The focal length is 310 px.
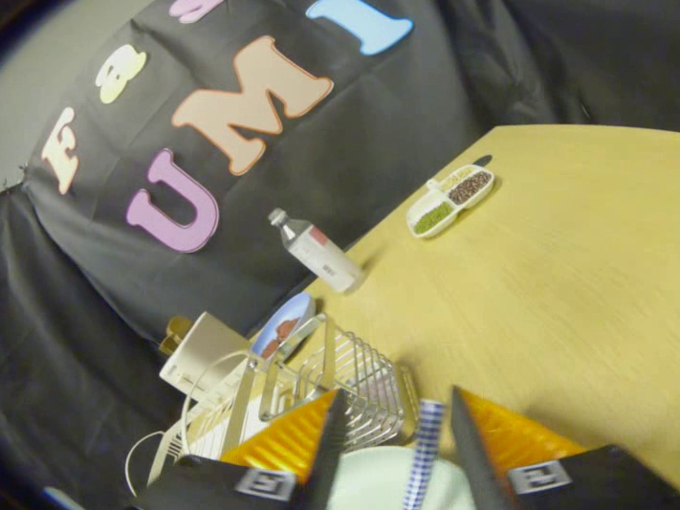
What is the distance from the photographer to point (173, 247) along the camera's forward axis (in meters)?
0.951

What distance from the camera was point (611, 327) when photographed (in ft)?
0.428

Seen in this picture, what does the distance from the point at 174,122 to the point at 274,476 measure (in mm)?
1007

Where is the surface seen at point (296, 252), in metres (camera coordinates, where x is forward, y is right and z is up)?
(0.499, -0.070, 0.006)

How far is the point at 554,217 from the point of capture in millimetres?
262

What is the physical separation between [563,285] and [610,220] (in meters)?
0.089

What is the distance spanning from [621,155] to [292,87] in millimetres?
765

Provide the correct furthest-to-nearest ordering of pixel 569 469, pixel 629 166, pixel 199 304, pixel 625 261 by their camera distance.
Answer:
pixel 199 304 > pixel 629 166 > pixel 625 261 > pixel 569 469

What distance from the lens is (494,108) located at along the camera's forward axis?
618 mm

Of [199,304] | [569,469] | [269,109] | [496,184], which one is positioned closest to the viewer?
[569,469]

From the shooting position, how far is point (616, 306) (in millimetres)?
138

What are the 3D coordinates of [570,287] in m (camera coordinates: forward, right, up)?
(0.183, 0.167, -0.026)

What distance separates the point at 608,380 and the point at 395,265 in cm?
36.8

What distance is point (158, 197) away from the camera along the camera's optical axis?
88.0cm

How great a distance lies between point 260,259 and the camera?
0.954 m

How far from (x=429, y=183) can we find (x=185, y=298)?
0.912 meters

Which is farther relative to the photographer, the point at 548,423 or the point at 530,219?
the point at 530,219

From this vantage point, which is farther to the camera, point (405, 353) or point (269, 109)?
point (269, 109)

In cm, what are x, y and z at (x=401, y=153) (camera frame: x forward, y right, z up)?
(75.4, 14.7, 30.0)

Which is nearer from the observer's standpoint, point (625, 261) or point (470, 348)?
point (625, 261)

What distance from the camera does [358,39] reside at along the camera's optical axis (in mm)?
629

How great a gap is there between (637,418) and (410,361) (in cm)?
20.0

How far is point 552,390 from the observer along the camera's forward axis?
0.440ft
